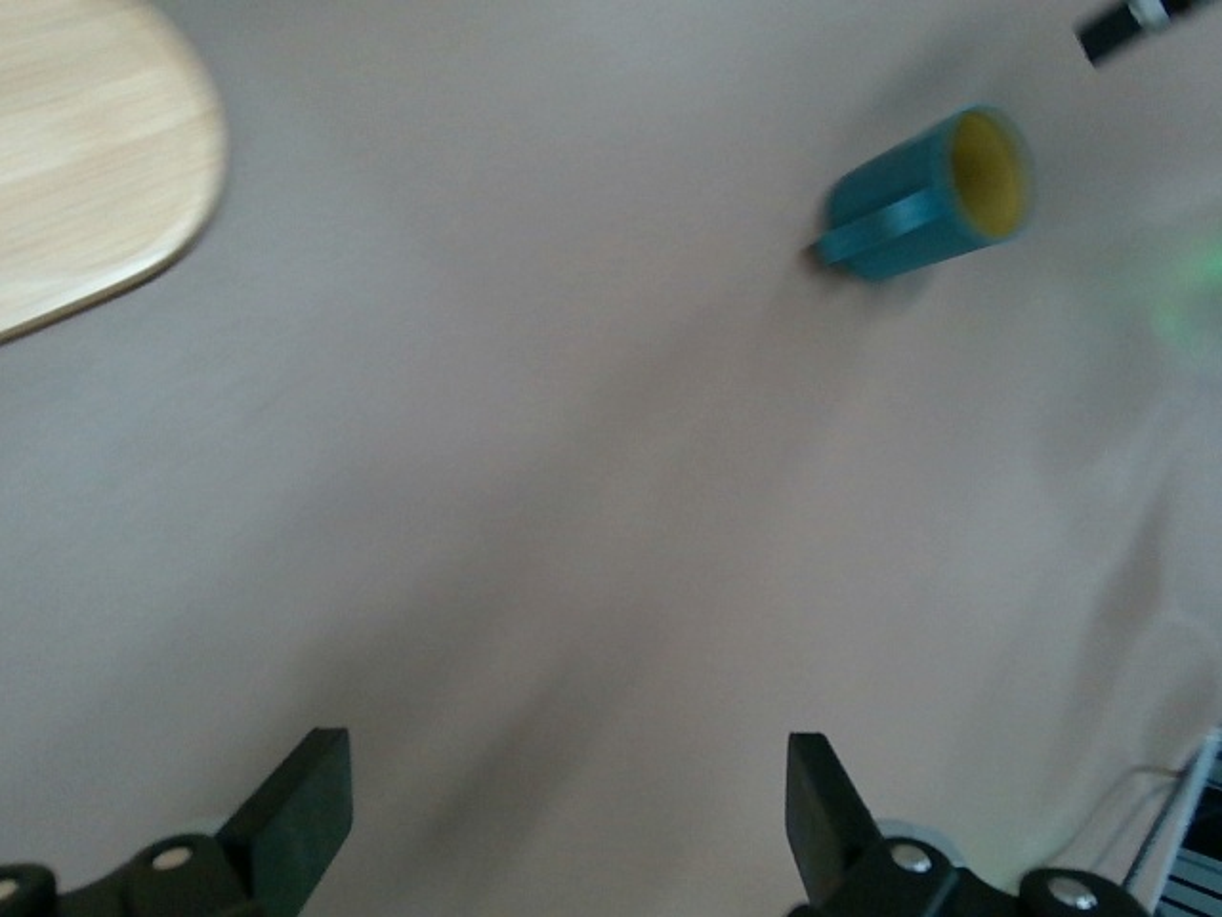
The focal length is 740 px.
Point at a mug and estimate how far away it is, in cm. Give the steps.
Location: (948, 191)
Endpoints: (903, 144), (941, 260)
Size in the image = √((941 - 903)² + (260 - 144)²) = 122 px
Actual size ≈ 7.2 cm
Depth = focal length · actual size / size in the image = 740 · 7.2 / 122 = 43.7 cm
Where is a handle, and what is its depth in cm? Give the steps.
Location: (902, 218)
Endpoints: (820, 253), (939, 201)
Size in the image = √((939 - 820)² + (253 - 201)²) = 130 px
Actual size ≈ 8.1 cm
Depth = focal length · actual size / size in the image = 740 · 8.1 / 130 = 46.1 cm
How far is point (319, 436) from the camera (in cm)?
32.9
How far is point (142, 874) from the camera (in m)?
0.101
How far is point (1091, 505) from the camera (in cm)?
62.0
